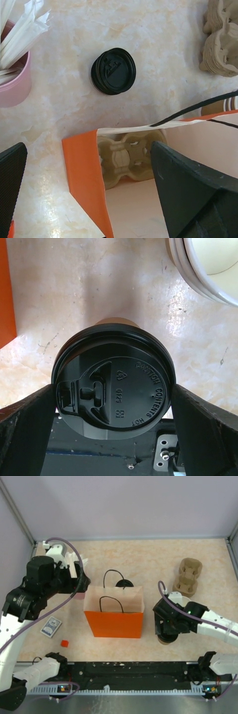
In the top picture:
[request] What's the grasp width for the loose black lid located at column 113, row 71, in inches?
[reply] 4.0 inches.
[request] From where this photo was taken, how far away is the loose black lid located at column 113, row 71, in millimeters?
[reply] 455 millimeters.
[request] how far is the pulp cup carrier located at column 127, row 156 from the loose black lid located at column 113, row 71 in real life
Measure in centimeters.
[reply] 18.3 centimeters.
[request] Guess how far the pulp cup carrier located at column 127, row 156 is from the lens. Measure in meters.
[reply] 0.458 meters.
